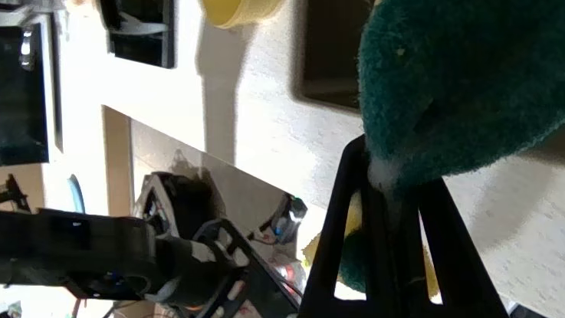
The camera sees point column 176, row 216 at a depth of 2.480 m.
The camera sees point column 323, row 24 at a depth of 0.511 m.
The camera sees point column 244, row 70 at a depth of 0.580 m.
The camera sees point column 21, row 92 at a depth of 1.300 m.
